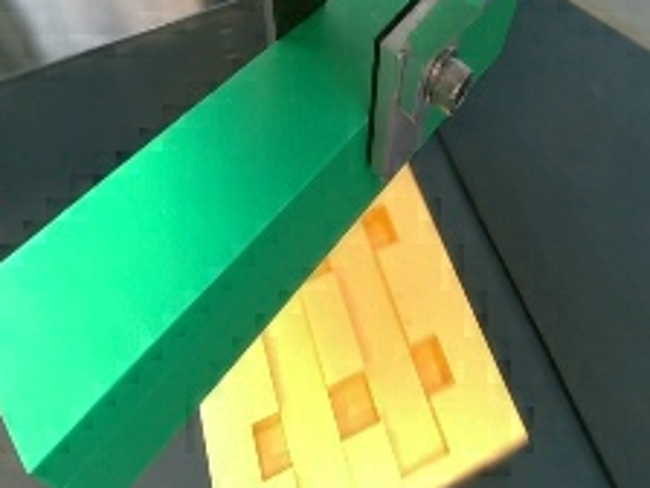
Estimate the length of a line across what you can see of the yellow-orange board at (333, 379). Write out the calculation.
Actual size: about 22.4 cm
Opposite edges: (208, 449), (467, 306)
Apparent size = sqrt((467 - 208)^2 + (449 - 306)^2) = 296 px
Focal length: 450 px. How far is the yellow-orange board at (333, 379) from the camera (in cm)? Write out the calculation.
Depth = focal length * actual size / apparent size = 450 * 22.4 / 296 = 34.1 cm
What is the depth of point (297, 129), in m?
0.138
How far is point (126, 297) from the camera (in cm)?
10.9
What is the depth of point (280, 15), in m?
0.157
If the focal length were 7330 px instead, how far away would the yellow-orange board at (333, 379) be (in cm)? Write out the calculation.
Depth = focal length * actual size / apparent size = 7330 * 22.4 / 296 = 554.7 cm
